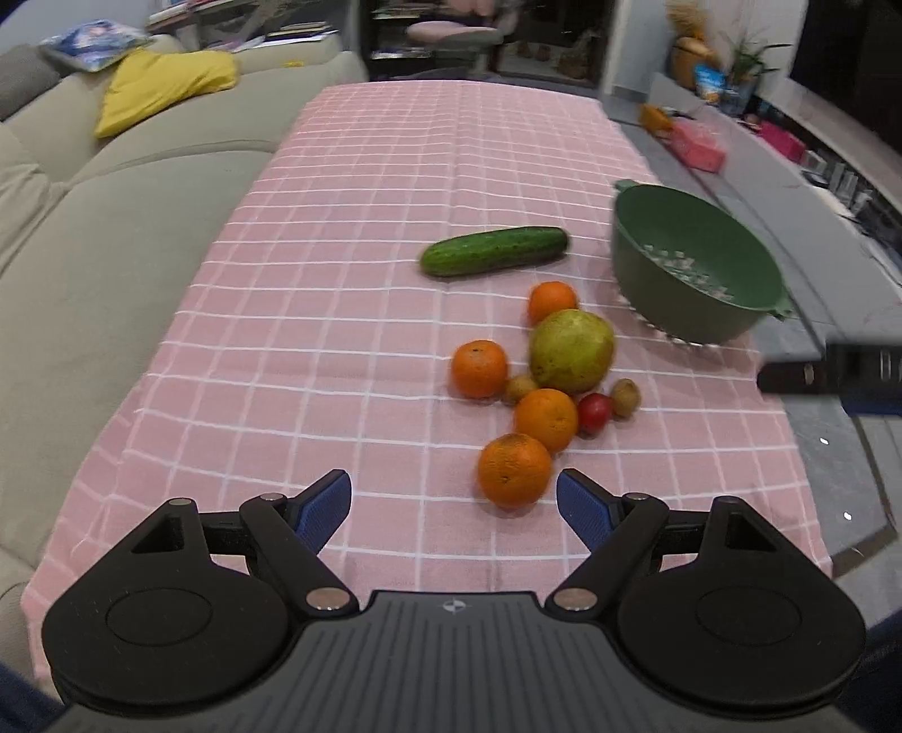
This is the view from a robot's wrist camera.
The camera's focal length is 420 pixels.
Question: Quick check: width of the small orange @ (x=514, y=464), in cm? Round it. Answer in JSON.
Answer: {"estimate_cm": 5}

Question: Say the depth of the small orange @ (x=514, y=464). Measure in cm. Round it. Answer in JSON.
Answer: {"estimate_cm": 25}

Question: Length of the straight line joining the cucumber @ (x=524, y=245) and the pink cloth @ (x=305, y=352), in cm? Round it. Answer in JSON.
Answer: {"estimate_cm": 23}

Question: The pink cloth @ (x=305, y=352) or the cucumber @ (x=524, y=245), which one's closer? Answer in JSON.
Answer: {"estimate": "pink cloth"}

